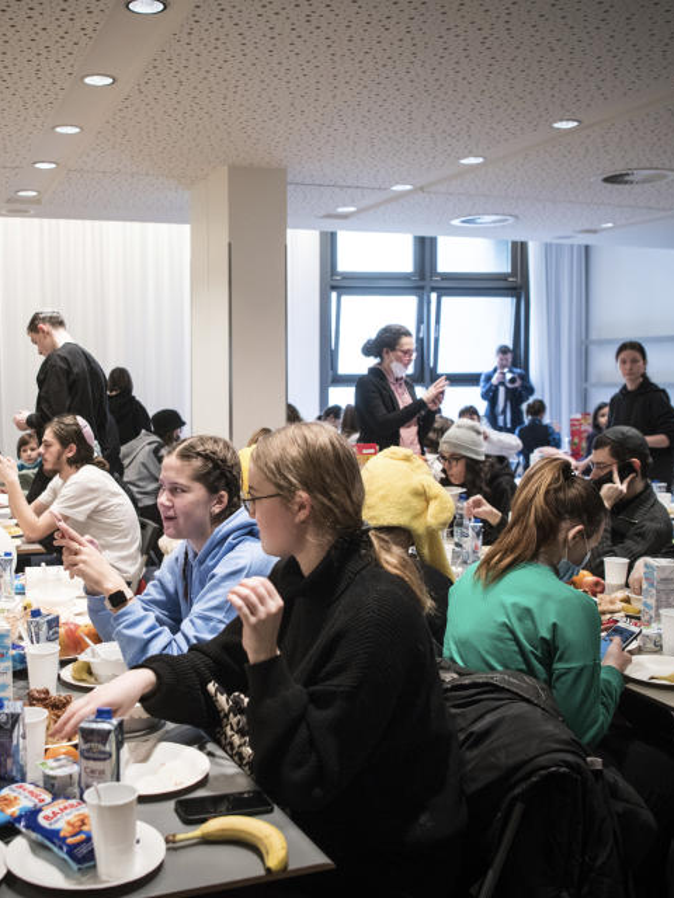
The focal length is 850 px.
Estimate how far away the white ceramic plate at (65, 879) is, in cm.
134.2
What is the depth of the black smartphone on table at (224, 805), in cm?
150.6
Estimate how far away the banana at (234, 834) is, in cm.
141.5
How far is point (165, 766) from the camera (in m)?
1.66
